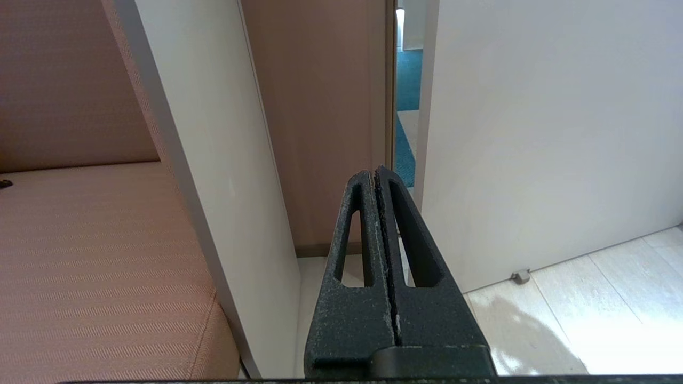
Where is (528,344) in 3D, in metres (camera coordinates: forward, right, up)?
(0.815, 0.440, -0.343)

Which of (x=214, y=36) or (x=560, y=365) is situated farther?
(x=560, y=365)

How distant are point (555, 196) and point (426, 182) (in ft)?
1.12

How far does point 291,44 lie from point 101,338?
0.62 meters

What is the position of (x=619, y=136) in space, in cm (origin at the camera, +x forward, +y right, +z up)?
(70.8, 57.1, 12.9)

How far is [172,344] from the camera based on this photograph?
405mm

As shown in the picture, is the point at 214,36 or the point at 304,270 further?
the point at 304,270

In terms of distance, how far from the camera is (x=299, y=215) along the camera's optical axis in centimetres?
102.1

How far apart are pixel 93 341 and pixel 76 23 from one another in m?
0.52

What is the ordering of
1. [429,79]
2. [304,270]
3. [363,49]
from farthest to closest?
1. [304,270]
2. [363,49]
3. [429,79]

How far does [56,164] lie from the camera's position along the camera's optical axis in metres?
0.76

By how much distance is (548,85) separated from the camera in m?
0.59

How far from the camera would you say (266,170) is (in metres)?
0.73

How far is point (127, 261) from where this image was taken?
498mm

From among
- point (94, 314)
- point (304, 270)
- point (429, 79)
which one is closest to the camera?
point (94, 314)

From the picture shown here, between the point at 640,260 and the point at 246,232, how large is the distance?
1073 mm

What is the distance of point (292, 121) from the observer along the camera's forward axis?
83.8 centimetres

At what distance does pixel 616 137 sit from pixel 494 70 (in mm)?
369

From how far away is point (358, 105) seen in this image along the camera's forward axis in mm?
836

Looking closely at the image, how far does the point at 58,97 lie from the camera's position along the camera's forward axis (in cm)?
67.6

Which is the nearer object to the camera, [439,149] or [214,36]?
[214,36]

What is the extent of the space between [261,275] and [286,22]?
50.7 centimetres

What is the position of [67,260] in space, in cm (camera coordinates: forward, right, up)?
(50.5, -40.1, -8.9)
